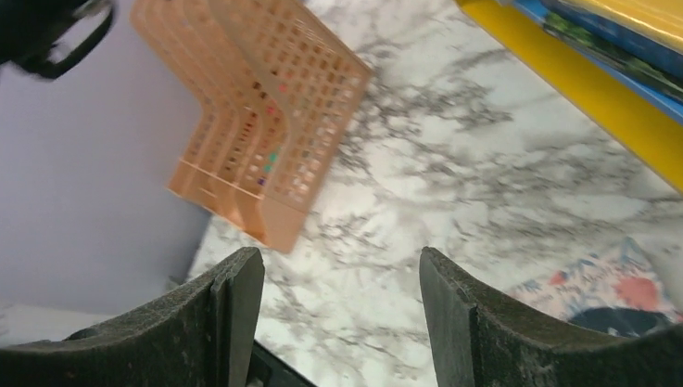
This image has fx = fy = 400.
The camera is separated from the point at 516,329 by 70 millimeters.
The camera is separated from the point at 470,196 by 454 millimeters.
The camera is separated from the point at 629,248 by 309 millimeters.
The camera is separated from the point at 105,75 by 707 millimeters.
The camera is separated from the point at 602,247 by 348 millimeters.
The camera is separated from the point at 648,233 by 330 millimeters.
